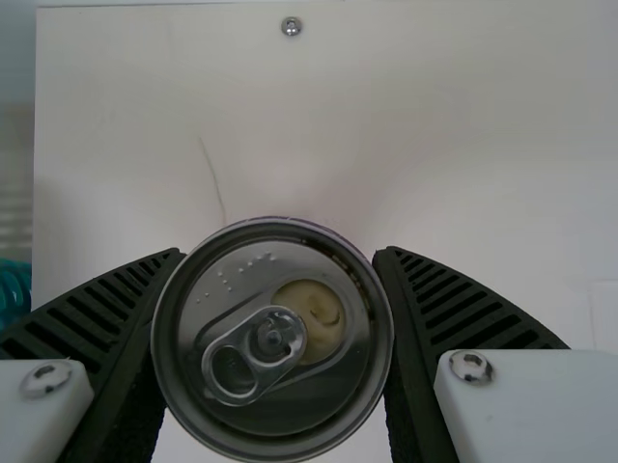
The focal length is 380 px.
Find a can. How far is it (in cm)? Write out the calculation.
Location: (271, 346)
Endpoints: (152, 339), (392, 339)
Apparent span = 392 - 152 = 240 px
Actual span: about 5.5 cm
Depth = focal length * actual span / apparent span = 380 * 5.5 / 240 = 8.7 cm
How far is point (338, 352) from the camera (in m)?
0.088
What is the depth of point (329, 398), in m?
0.087
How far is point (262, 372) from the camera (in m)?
0.083
